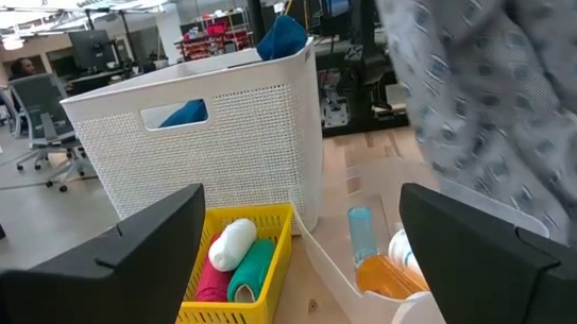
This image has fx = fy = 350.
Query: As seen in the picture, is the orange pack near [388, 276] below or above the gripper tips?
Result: below
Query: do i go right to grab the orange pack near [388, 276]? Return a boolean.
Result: true
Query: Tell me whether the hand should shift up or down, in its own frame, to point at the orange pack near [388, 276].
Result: down
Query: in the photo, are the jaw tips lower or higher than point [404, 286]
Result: higher
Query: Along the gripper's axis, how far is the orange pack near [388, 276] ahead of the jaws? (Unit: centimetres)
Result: about 12.2 cm
